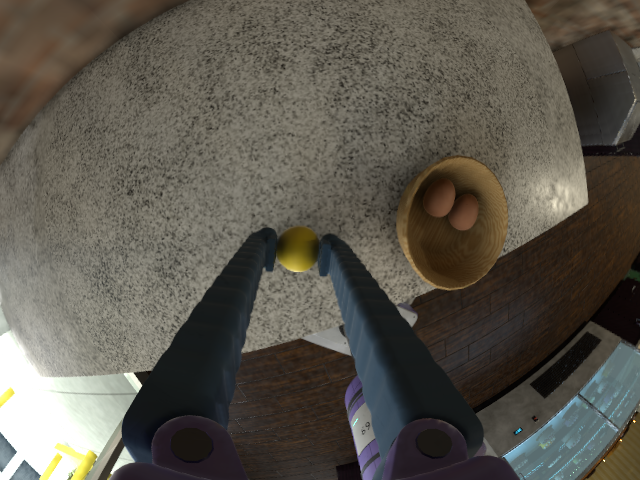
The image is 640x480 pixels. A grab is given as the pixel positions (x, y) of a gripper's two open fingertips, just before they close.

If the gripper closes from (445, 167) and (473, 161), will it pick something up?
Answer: No

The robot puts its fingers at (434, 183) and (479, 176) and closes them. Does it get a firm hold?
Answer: No

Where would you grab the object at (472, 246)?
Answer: [[447, 151], [467, 207]]

